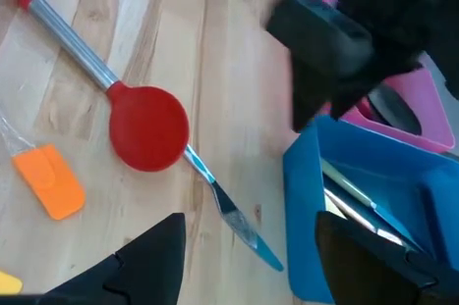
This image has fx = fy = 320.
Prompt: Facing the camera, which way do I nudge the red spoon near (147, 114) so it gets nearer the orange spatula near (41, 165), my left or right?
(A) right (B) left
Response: (A)

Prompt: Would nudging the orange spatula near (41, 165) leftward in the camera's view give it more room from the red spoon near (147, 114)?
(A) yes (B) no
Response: (A)

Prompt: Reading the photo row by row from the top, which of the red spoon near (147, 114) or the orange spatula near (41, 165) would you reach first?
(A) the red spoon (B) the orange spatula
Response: (A)

